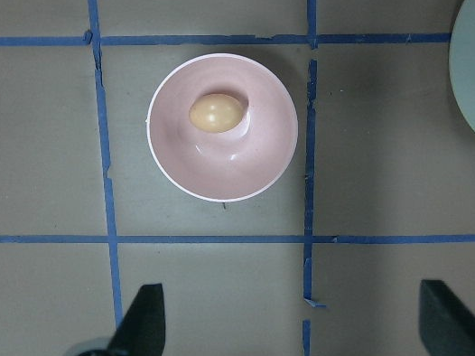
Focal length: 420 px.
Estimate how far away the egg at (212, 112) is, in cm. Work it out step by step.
True span: about 5.7 cm
Edges: (189, 112), (243, 112)
Span in the image = 243 - 189 = 54 px
Distance from the camera = focal length * true span / span in the image = 420 * 5.7 / 54 = 44.3 cm
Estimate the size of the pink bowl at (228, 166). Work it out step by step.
True span: about 14.9 cm
Edges: (146, 127), (297, 127)
Span in the image = 297 - 146 = 151 px
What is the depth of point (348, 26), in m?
0.456
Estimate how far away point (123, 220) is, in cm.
51.0
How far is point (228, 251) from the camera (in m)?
0.517
